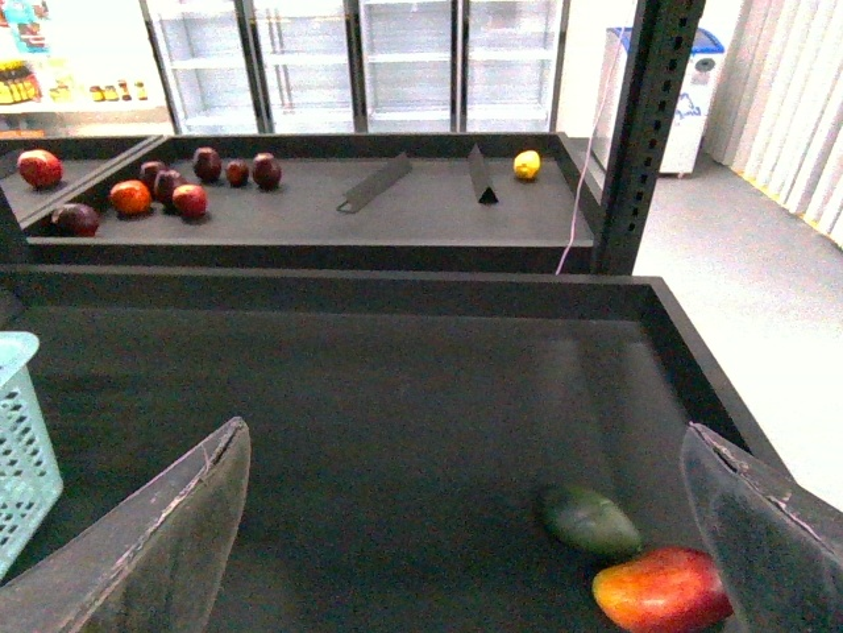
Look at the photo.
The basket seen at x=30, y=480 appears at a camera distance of 51.4 centimetres.
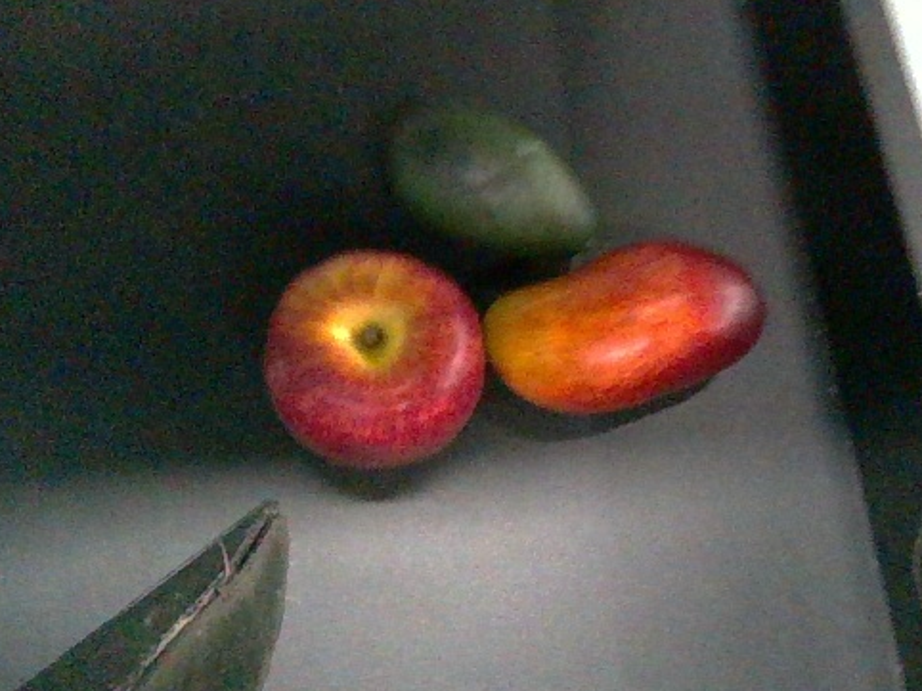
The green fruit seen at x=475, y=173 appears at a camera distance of 30.8 centimetres.
